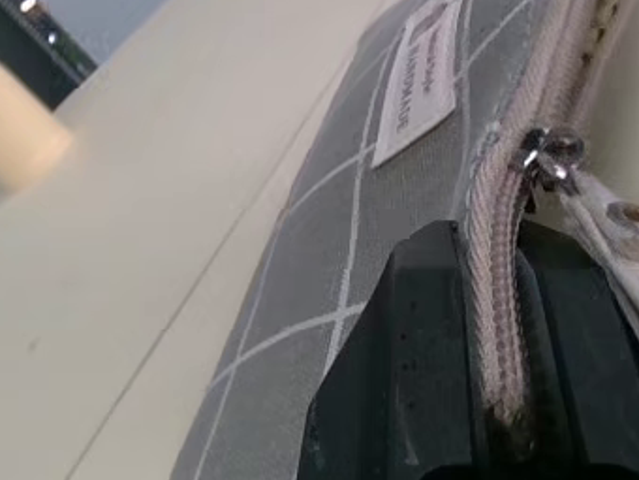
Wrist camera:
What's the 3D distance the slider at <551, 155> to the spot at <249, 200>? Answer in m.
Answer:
approximately 0.22 metres
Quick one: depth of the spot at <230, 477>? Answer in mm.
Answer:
approximately 140 millimetres
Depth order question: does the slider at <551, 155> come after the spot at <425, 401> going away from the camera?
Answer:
yes
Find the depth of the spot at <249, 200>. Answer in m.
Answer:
approximately 0.30 metres
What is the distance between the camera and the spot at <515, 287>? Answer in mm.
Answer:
approximately 72 millimetres
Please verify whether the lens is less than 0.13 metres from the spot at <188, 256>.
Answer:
no
